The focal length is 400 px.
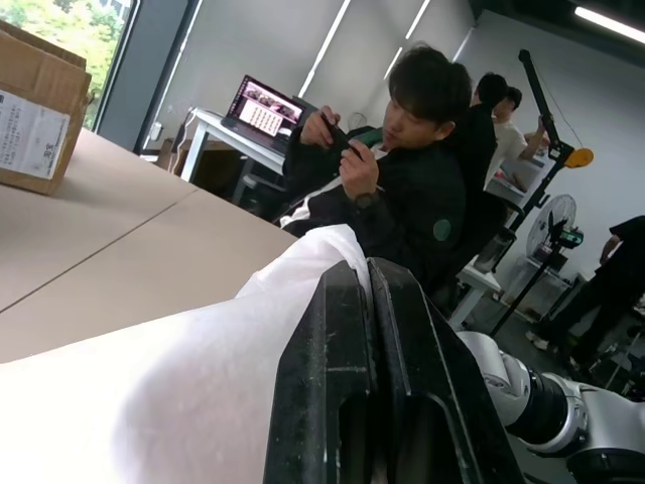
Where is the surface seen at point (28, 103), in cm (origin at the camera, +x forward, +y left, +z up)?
(36.1, 27.0, 13.0)

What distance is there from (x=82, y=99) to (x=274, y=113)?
1.475 meters

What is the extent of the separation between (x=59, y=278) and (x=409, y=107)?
0.851 metres

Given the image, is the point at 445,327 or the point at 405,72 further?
the point at 405,72

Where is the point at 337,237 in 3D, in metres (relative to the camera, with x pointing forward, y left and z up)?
(0.102, -0.004, 0.002)

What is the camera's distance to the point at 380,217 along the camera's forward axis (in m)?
0.862

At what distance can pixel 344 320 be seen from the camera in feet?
0.227

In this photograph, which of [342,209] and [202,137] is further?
[202,137]

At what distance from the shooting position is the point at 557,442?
316 mm

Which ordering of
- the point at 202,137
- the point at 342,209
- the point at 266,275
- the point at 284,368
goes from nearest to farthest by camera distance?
the point at 284,368
the point at 266,275
the point at 342,209
the point at 202,137

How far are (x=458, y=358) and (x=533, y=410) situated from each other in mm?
311

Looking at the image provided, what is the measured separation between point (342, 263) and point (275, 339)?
0.072ft

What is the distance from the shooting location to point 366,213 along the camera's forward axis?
33.70 inches

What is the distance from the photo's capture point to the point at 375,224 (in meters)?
0.865

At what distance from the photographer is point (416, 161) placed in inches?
39.58

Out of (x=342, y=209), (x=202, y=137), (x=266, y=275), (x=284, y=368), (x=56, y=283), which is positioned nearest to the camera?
(x=284, y=368)

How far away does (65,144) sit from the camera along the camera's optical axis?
0.394m

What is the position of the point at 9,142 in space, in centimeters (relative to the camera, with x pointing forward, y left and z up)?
(37.2, 29.7, 9.7)

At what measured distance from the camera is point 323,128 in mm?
912

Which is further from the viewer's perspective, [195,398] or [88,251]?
[88,251]

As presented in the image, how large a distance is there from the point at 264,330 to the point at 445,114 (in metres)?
0.985

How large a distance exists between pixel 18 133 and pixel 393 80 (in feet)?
2.733

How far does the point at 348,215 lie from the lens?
0.875 m
